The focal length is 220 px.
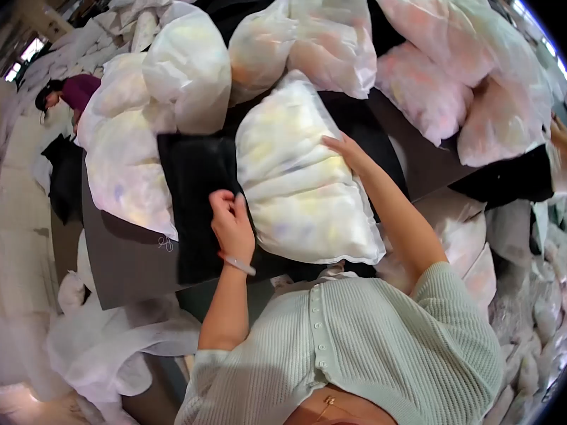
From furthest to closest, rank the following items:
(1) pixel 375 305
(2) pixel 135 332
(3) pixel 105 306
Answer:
(2) pixel 135 332, (3) pixel 105 306, (1) pixel 375 305

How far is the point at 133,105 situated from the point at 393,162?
29.74 inches

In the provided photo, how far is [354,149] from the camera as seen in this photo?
1.232ft

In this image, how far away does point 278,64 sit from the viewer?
0.432 meters

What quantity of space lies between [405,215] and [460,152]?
43.6 cm

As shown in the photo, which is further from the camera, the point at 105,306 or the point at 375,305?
the point at 105,306

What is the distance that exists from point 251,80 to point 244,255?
433 millimetres

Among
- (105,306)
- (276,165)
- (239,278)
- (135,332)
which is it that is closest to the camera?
(239,278)

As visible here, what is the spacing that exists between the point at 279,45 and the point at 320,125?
198 millimetres

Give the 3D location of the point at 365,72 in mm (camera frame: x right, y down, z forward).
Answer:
(186, -312, 388)

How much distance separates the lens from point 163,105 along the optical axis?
0.420 metres

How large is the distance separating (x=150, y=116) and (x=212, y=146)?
0.703 feet

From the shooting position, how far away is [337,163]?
0.369 metres

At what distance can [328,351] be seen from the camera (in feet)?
0.721

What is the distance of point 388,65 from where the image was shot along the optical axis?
457 millimetres

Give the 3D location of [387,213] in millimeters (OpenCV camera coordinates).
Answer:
(181, 1, 346)

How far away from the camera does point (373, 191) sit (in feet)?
1.200

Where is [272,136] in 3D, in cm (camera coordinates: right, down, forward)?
(-1.8, -13.2, 36.5)

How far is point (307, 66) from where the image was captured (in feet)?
1.449

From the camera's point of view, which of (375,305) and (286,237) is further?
(286,237)

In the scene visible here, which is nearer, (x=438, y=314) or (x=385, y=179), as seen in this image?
(x=438, y=314)

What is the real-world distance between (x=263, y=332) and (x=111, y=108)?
72.5 cm

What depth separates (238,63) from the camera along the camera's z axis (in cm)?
43.7
